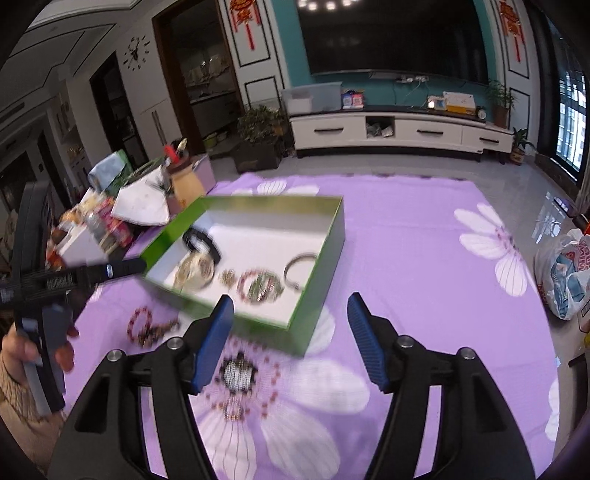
The range from the camera to the point at <325, 68> is 59.6 inches.
Seen from the camera, the point at <261, 236> lies at a depth of 15.6 inches.
From the lens, the point at <402, 293> is about 10.0 inches away.
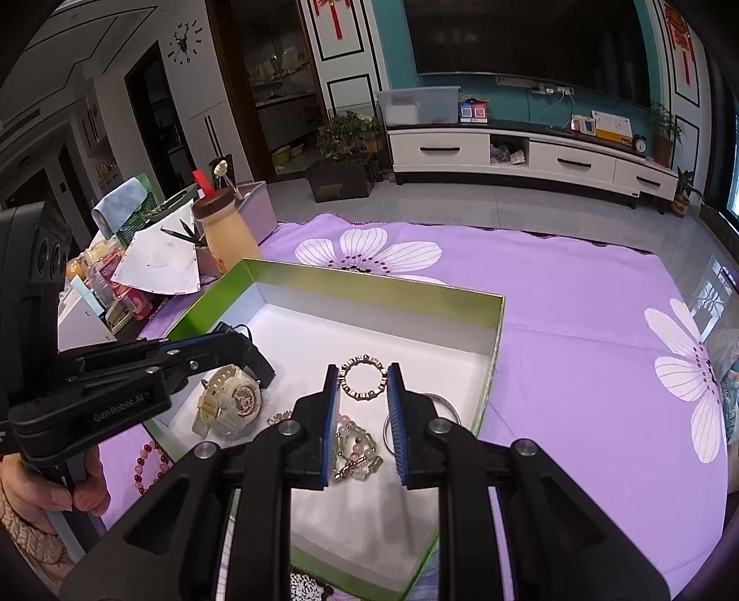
The range from the camera to the point at <227, 420> is 8.0 inches.
Seen from the camera, the point at <421, 493> lies at a depth of 6.4 inches.
From the lens, the point at <184, 328> is about 9.8 inches away.
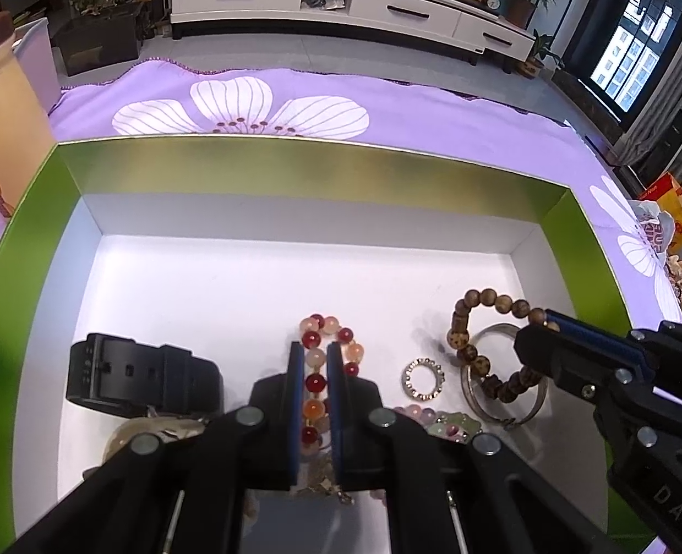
The range from the camera to the point at <228, 453> is 2.5 inches.
Seen from the camera, the point at <541, 328> lies at a depth of 4.5 inches.
From the lens, the point at <146, 67> is about 9.5 inches away.
